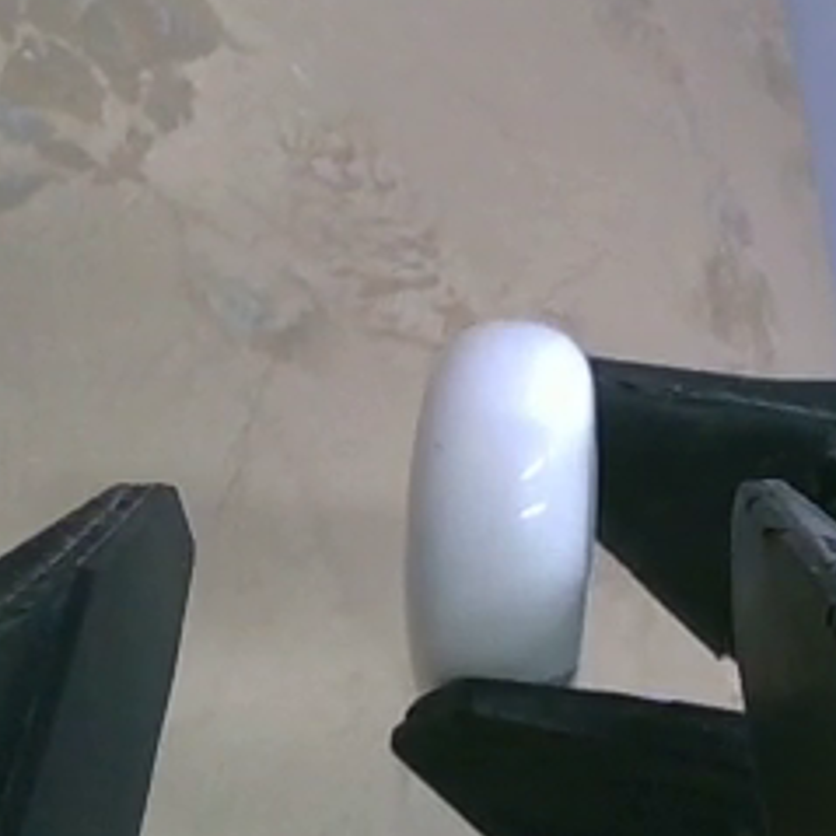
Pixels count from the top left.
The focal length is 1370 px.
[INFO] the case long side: 4.1 cm
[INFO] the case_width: 2.1 cm
